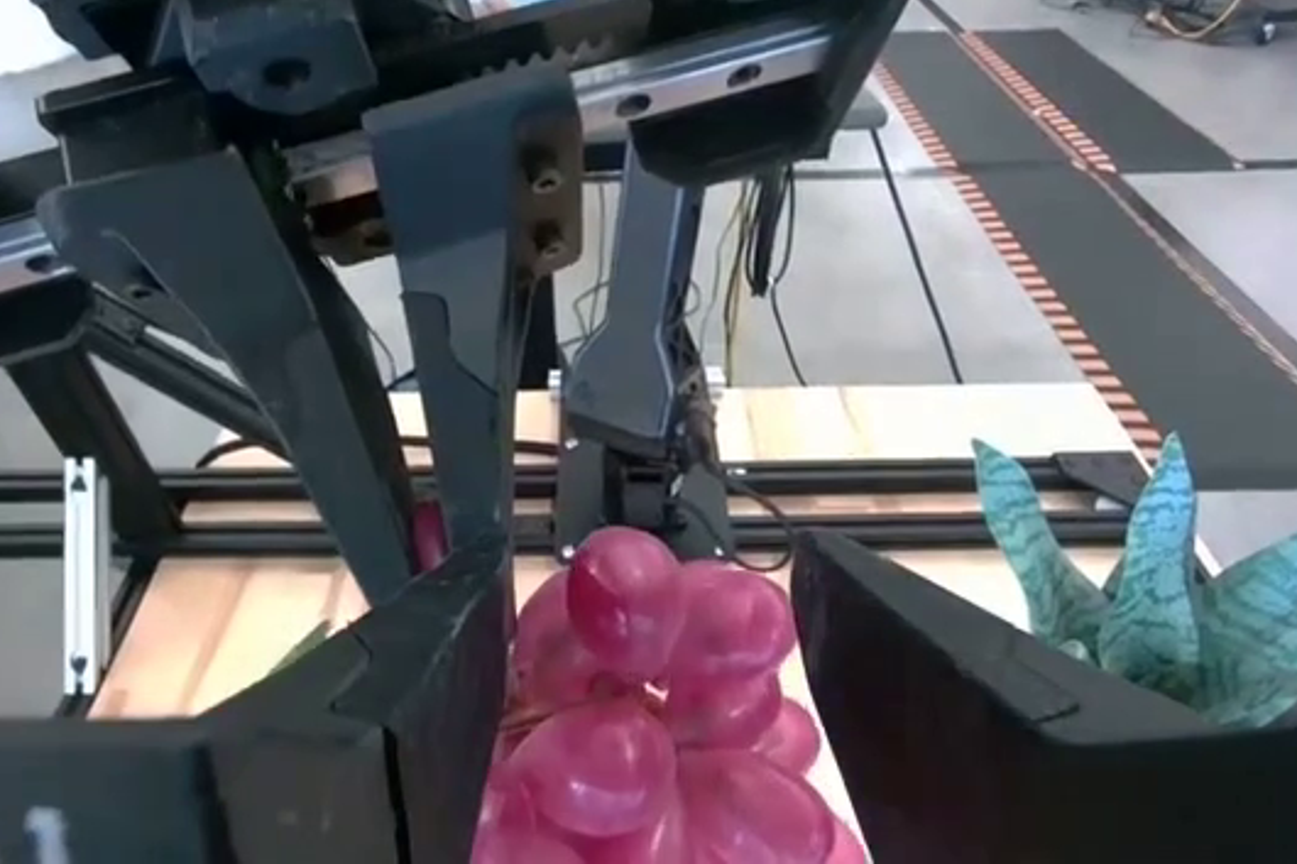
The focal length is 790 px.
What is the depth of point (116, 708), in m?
0.51
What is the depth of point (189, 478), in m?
0.62
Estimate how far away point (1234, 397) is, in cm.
197.3
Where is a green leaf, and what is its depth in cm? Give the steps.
Location: (1068, 603)
Endpoints: (974, 465), (1087, 643)
Size in the image = √((1087 - 974)² + (643 - 465)²) = 211 px
True size ≈ 9.6 cm
Depth = focal length × true size / size in the image = 790 × 9.6 / 211 = 35.9 cm
